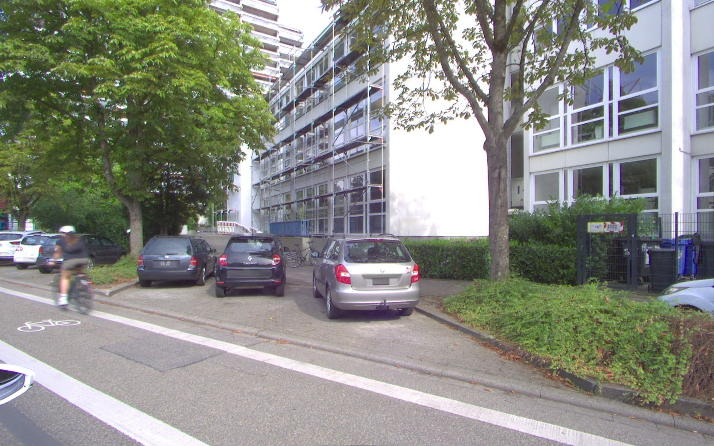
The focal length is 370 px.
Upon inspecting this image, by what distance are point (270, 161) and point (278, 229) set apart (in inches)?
353

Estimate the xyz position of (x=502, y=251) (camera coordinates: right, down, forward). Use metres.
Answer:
(2.69, 0.39, 6.79)

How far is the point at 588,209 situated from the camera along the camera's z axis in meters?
11.4

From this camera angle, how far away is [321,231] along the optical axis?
2173 centimetres

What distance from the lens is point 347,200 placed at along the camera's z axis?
18.2 metres

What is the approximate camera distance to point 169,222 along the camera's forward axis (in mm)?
20479

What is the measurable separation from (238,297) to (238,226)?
20299 mm

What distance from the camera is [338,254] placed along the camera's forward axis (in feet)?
21.3

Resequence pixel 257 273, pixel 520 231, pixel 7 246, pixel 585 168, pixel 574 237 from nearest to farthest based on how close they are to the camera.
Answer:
pixel 257 273 → pixel 574 237 → pixel 520 231 → pixel 585 168 → pixel 7 246

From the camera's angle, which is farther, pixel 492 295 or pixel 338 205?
pixel 338 205

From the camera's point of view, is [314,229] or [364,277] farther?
[314,229]

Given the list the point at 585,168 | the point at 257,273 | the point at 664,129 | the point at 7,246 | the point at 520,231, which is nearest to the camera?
the point at 257,273

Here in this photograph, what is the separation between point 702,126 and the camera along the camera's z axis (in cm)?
1402

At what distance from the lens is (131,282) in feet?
34.9

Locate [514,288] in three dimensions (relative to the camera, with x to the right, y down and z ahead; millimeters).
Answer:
(2702, 970, 6296)

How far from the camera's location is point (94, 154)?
16.3 m

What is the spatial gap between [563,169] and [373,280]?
45.3 ft

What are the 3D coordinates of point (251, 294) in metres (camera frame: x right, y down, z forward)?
(-2.71, 1.60, 9.32)

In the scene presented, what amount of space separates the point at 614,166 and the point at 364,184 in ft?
33.4

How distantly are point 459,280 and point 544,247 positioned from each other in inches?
109

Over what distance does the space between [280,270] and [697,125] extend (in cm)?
1598

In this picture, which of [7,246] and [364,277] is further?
[7,246]

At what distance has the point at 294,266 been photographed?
52.9 ft
